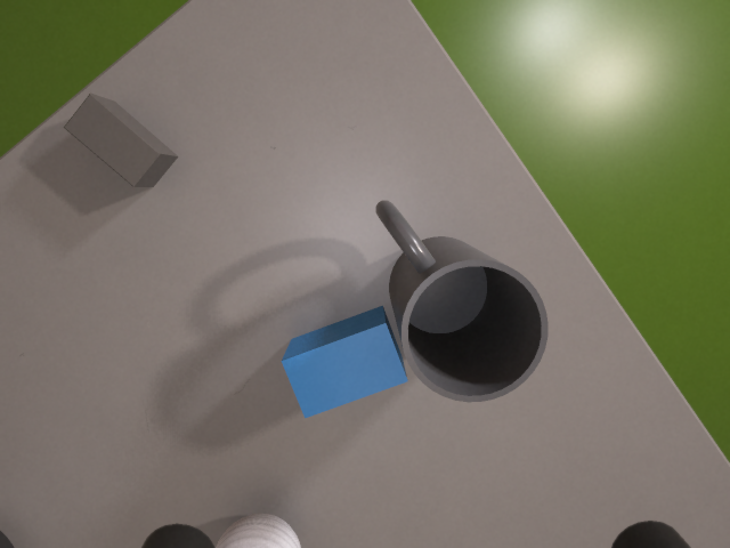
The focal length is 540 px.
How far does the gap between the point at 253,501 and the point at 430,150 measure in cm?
26.3

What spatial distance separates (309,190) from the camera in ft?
1.101

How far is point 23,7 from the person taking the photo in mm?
1143

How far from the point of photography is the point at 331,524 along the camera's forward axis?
1.222 ft

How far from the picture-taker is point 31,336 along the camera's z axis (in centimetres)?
35.0

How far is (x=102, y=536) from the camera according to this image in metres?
0.373

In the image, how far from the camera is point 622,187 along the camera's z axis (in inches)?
47.68

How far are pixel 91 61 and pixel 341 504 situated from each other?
1155mm

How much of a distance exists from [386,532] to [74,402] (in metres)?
0.228

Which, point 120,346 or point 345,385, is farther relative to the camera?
point 120,346

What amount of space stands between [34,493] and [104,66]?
105.0 centimetres

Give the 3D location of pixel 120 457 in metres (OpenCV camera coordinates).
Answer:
(-0.165, 0.124, 0.364)

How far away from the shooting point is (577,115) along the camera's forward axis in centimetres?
118.5

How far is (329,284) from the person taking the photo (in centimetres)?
34.5

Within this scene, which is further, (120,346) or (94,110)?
(120,346)

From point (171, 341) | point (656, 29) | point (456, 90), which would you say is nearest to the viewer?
point (456, 90)

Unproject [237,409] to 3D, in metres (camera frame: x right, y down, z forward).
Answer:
(-0.085, 0.090, 0.359)
